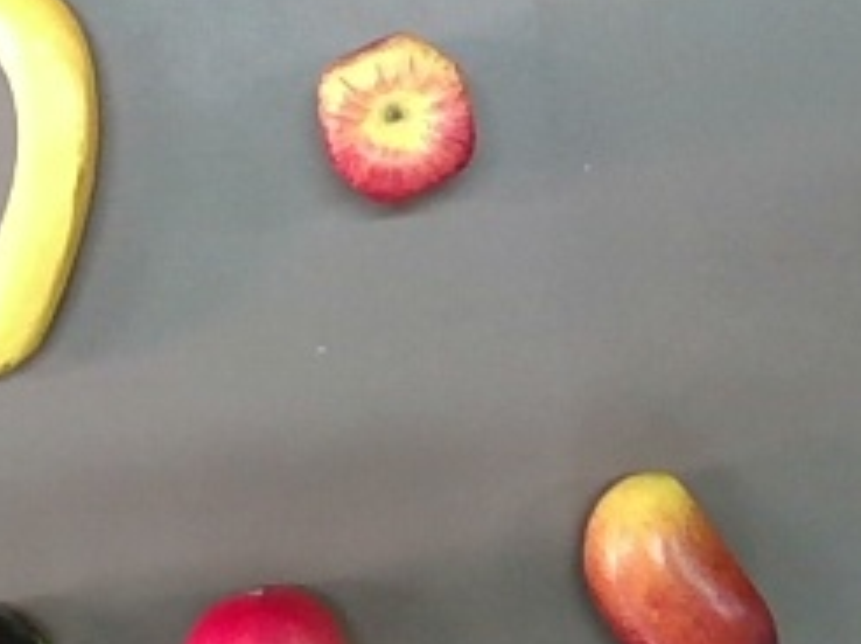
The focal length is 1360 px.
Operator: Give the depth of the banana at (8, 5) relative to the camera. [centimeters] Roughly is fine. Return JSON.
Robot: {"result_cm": 59}
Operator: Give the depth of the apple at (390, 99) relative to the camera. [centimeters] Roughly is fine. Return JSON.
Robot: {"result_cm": 55}
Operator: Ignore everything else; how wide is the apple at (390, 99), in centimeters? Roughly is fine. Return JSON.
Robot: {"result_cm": 6}
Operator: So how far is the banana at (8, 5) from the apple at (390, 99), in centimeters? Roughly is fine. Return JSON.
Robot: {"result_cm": 17}
